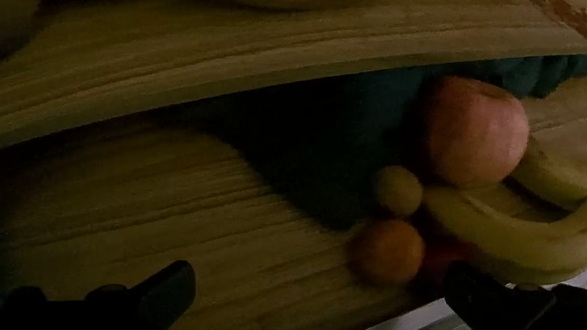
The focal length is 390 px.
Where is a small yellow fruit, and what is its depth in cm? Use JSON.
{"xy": [398, 190], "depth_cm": 18.6}
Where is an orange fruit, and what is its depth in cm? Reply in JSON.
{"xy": [387, 252], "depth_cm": 17.4}
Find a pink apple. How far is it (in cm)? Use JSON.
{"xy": [474, 131], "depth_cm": 16.9}
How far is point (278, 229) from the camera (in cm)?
19.1
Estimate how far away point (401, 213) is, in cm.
18.8
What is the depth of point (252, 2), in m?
0.143
